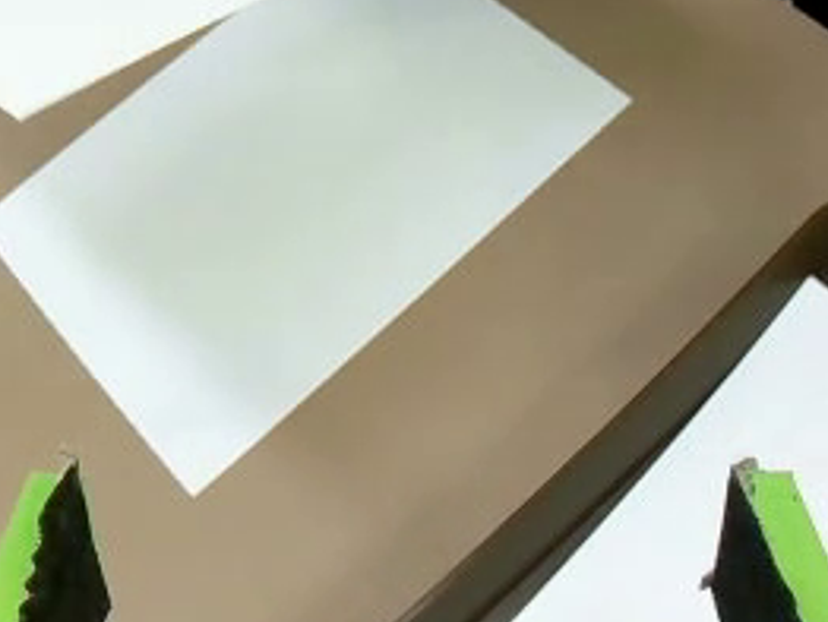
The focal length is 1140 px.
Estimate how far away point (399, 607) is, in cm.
46.5
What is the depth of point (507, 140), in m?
0.58
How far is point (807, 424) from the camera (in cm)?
47.2
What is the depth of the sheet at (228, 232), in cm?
61.2
